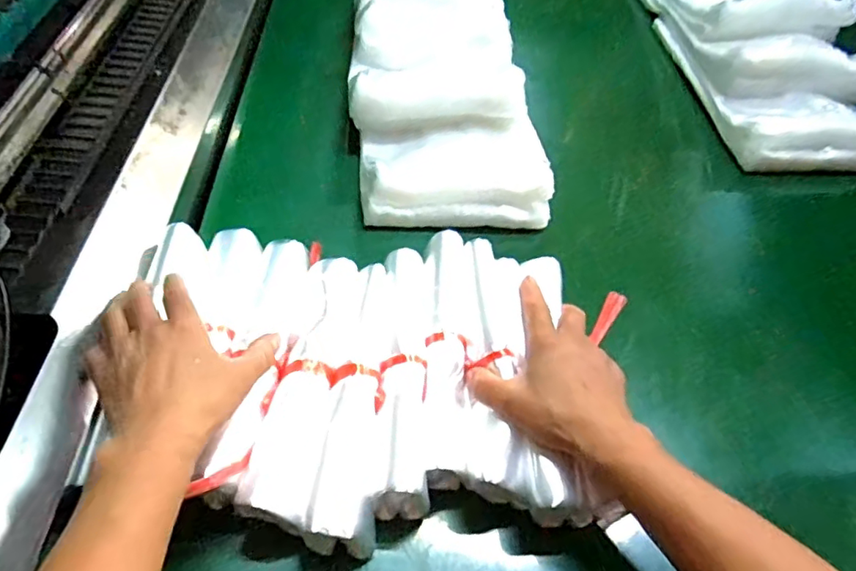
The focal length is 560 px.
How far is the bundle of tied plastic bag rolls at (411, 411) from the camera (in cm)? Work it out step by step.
Edge pixels: (142, 278), (561, 278)
True span: about 32.4 cm
Span in pixels = 561 - 142 = 419 px
Distance from the camera = focal length * true span / span in pixels = 560 * 32.4 / 419 = 43.3 cm
